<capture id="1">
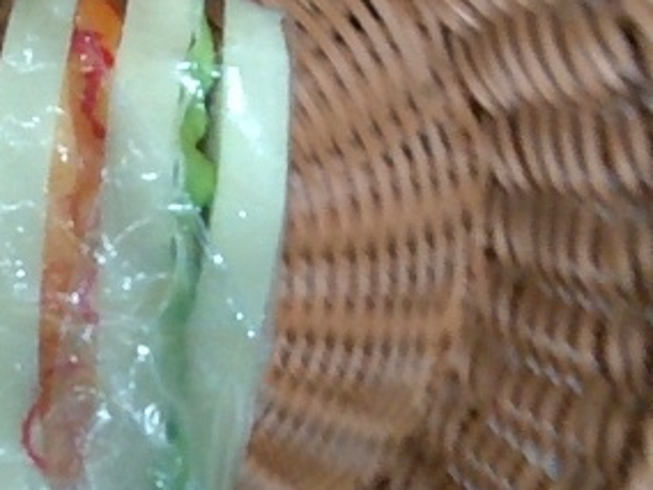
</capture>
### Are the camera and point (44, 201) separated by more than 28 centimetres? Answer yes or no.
No

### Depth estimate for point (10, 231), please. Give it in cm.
12.0 centimetres

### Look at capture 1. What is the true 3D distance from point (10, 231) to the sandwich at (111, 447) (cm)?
3.3 centimetres

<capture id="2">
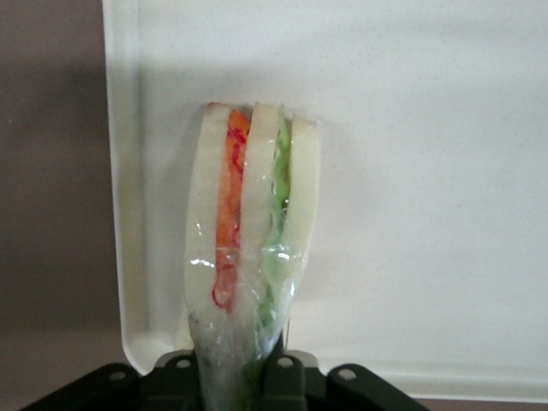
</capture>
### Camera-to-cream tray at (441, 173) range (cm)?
19.3 centimetres

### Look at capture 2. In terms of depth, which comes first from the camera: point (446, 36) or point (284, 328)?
Point (446, 36)

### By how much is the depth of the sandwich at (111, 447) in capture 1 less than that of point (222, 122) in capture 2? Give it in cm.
3.3 centimetres

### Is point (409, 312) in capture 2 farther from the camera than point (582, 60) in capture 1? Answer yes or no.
Yes

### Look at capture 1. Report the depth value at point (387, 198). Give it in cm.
21.1 centimetres

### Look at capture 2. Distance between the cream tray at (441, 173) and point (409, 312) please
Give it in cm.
8.9 centimetres

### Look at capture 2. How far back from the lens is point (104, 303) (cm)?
21.4 centimetres

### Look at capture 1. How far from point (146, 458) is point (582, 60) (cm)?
10.9 centimetres

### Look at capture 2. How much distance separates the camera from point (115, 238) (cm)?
19.9 centimetres

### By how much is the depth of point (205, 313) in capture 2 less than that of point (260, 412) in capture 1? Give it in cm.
11.4 centimetres

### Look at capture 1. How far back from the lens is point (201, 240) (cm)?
12.8 centimetres

